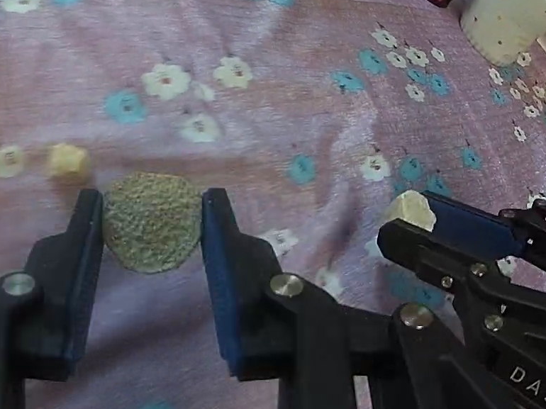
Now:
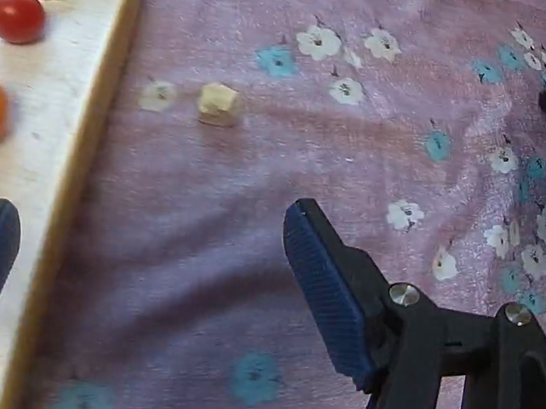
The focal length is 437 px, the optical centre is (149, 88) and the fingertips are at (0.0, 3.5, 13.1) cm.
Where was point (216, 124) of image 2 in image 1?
[68, 183]
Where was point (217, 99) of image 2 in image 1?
[65, 161]
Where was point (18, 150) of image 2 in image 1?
out of view
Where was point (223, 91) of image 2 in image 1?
[71, 152]
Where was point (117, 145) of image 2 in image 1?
out of view
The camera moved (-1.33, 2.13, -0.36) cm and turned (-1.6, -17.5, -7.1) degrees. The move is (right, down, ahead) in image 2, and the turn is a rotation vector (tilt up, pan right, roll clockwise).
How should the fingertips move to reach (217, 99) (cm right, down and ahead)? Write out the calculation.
In image 1: (65, 161)
Lens distortion: small
With the camera's turn undone = (65, 161) rotated by (1.6, 17.5, 7.1) degrees = (192, 145)
Disparity in y = 145 - 99 = 46 px
Pixels from centre = 145 - 88 = 57 px
Depth = (focal length * move down - pixels from centre * move ahead) / disparity = (437 * 2.13 - 57 * (-0.36)) / 46 = (930.81 - (-20.52)) / 46 = 951.33 / 46 = 20.7 cm
Right of the camera = (x - centre x) * depth / focal length = (217 - 149) * 20.7 / 437 = 3.2 cm
Down from the camera = (y - centre y) * depth / focal length = (99 - 88) * 20.7 / 437 = 0.5 cm
From the fingertips = (right, down, depth) - fingertips = (3.2, 0.5, 20.7) - (0.0, 3.5, 13.1) = (3.2, -3.0, 7.6) cm
Between the fingers? no
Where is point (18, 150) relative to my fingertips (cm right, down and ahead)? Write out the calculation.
In image 1: out of view, so can't triangulate
Depth by eye ~ 20.1 cm
Right of the camera ~ -6.3 cm
Down from the camera ~ 3.0 cm
From the fingertips = (right, down, depth) - fingertips = (-6.3, 3.0, 20.1) - (0.0, 3.5, 13.1) = (-6.3, -0.5, 7.0) cm
Between the fingers? no
